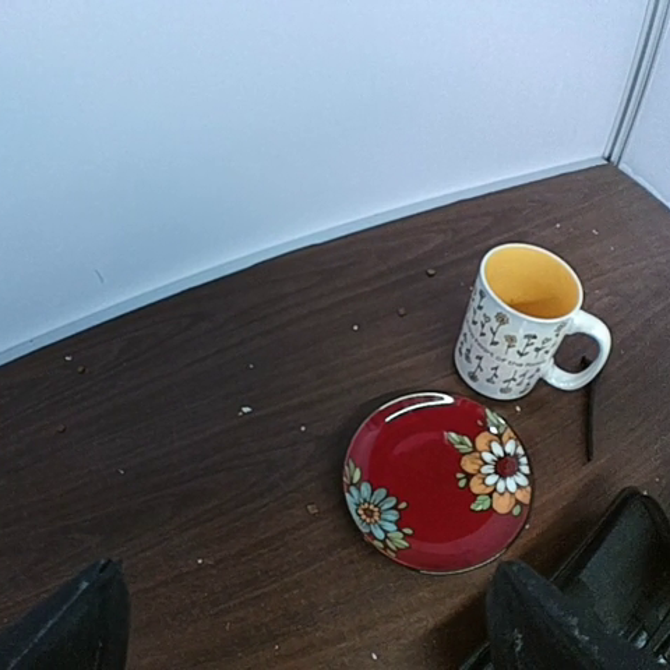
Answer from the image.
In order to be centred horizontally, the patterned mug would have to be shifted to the left.
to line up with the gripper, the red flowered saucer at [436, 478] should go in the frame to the left.
